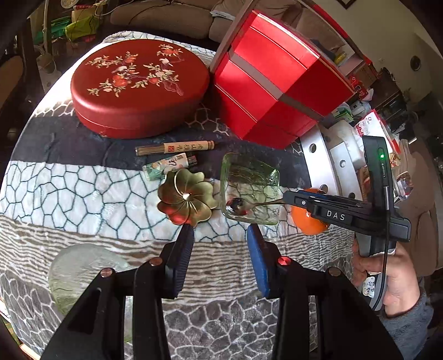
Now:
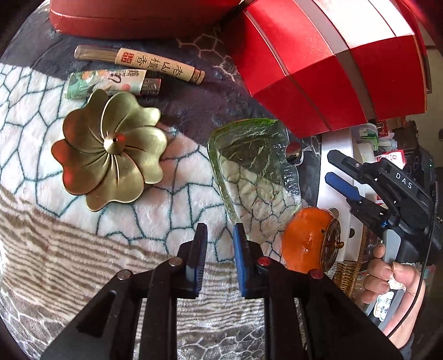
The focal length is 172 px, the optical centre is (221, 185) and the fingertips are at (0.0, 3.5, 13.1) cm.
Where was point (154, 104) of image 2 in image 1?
[197, 170]
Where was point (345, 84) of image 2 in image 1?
[291, 110]
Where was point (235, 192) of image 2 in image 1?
[253, 199]
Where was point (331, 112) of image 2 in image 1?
[292, 127]
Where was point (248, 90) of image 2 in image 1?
[238, 137]
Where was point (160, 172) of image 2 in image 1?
[216, 202]
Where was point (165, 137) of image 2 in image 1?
[210, 184]
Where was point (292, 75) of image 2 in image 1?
[259, 120]
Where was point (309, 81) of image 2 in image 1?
[270, 119]
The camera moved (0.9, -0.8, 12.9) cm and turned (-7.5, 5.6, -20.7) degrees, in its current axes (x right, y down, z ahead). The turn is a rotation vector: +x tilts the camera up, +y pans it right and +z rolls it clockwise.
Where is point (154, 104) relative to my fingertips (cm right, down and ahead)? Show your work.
Same point in image 1: (197, 170)
Lens distortion: too large to triangulate
Depth by eye ≈ 11.9 cm
Right of the camera ≈ -5.4 cm
Down from the camera ≈ -6.5 cm
From the fingertips = (right, down, depth) − fingertips = (-5.4, -6.5, 11.9) − (0.0, 3.5, 13.1) = (-5.4, -10.0, -1.2) cm
If I closed now, would that point be between the fingertips? no
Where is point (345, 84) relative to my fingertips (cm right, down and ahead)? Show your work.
Same point in image 1: (291, 110)
Lens distortion: too large to triangulate
Depth by eye ≈ 11.7 cm
Right of the camera ≈ 12.7 cm
Down from the camera ≈ -10.3 cm
From the fingertips = (right, down, depth) − fingertips = (12.7, -10.3, 11.7) − (0.0, 3.5, 13.1) = (12.7, -13.8, -1.4) cm
If I closed now, would that point be between the fingertips? no
